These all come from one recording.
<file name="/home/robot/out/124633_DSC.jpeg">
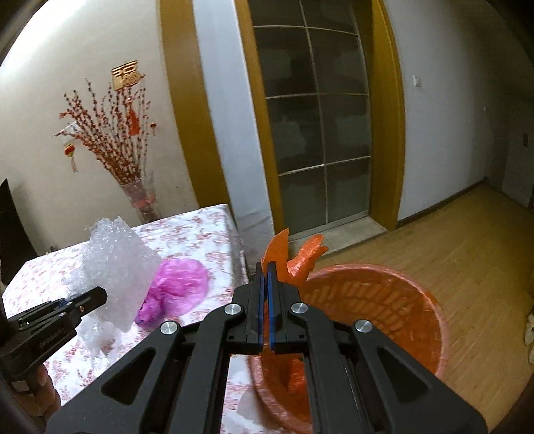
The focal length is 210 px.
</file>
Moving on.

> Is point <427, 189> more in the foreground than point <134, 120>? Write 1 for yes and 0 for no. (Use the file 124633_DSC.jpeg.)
0
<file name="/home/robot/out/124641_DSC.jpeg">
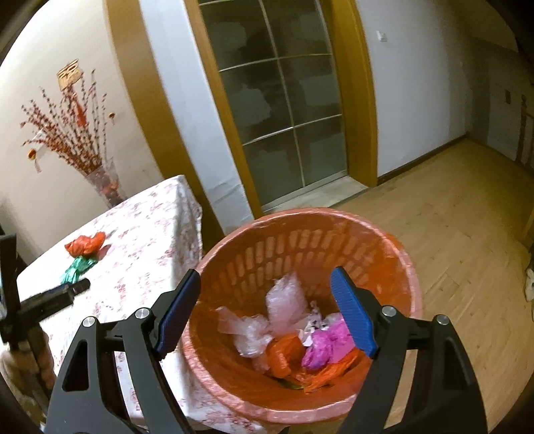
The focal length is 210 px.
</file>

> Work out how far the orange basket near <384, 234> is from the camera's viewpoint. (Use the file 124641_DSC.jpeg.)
approx. 0.24 m
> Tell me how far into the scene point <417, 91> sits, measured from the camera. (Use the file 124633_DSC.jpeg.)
approx. 1.02 m
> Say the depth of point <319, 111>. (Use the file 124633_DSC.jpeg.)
approx. 1.24 m
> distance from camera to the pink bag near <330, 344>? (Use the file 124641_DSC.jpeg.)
approx. 0.30 m
